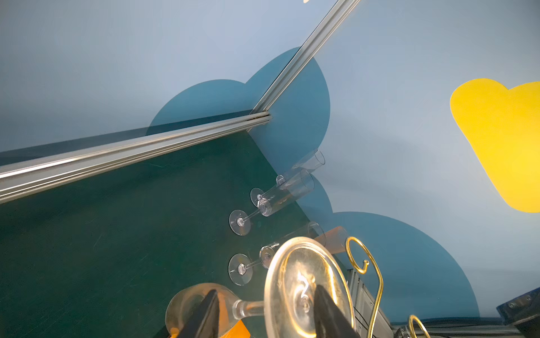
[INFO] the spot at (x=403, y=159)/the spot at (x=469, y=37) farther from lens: The spot at (x=403, y=159).
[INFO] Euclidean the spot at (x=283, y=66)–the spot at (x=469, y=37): 42.4 cm.
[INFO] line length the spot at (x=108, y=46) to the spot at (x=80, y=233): 26.6 cm.
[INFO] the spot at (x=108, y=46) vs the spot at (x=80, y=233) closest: The spot at (x=108, y=46).
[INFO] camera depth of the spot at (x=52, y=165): 26.1 cm.
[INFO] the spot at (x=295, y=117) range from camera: 65.6 cm.
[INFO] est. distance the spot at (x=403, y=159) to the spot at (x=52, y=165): 75.7 cm.
